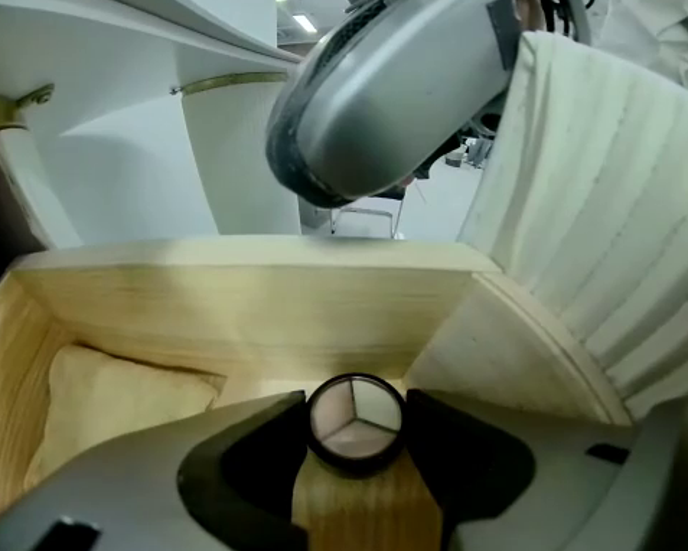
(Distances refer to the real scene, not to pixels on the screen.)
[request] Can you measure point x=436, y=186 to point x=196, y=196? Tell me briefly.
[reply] Looks like 249.3 cm.
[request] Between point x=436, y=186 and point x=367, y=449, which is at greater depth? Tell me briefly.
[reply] Point x=436, y=186 is the more distant one.
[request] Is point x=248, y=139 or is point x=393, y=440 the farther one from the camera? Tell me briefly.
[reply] I think point x=248, y=139.
